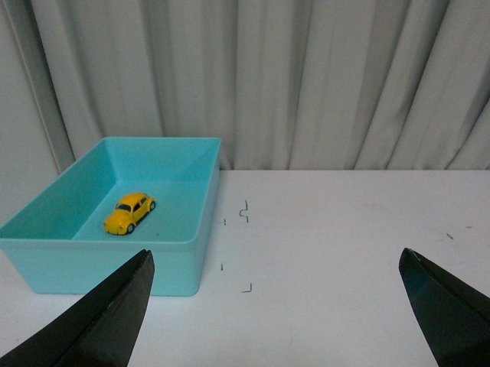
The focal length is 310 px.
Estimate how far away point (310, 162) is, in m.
0.618
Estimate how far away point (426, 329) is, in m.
0.088
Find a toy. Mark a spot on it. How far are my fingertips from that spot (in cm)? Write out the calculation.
Where the fingertips would meet: pixel (271, 252), depth ≈ 10.2 cm
Toy: pixel (133, 206), depth ≈ 49.9 cm
Forward = object depth − fingertip depth = 49.9 − 10.2 = 39.7 cm
Right of the fingertips ≈ -19.0 cm
Down from the fingertips ≈ 0.8 cm
Straight-line distance = √(forward² + right² + down²) = √(39.7² + (-19.0)² + 0.8²) = 44.0 cm
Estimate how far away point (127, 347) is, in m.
0.085
